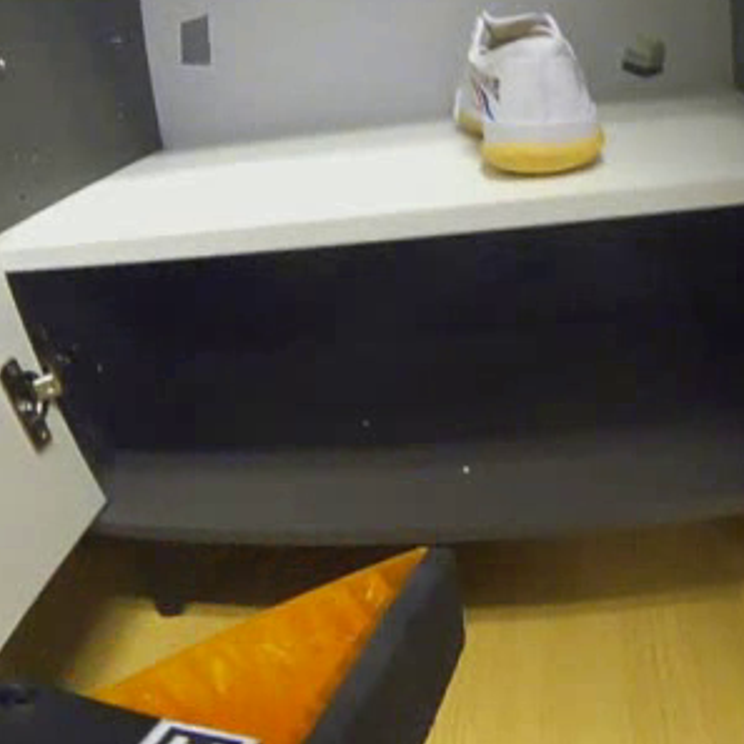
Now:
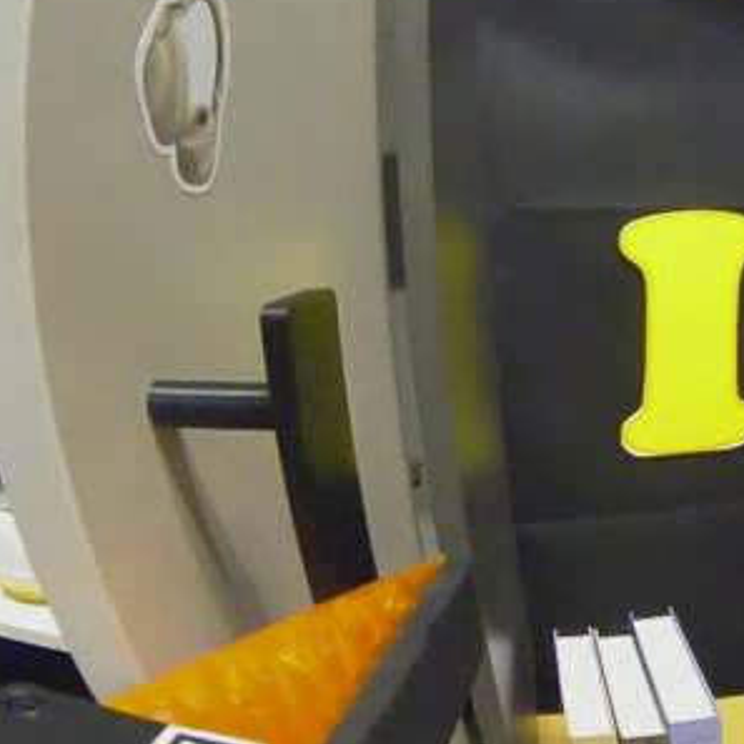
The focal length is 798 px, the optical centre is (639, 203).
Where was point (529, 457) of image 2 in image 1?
hidden
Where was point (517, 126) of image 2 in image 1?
out of view
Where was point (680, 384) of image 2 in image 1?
out of view
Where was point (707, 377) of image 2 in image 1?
out of view
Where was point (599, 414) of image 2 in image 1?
out of view
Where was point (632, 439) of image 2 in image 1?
out of view
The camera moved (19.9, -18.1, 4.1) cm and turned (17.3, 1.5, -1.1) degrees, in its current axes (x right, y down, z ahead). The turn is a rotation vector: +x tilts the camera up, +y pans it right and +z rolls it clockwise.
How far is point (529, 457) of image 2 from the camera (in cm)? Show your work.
In image 1: hidden, so can't triangulate
Estimated depth ~ 79.1 cm
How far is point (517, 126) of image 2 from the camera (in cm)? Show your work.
In image 1: out of view, so can't triangulate
Estimated depth ~ 78.6 cm
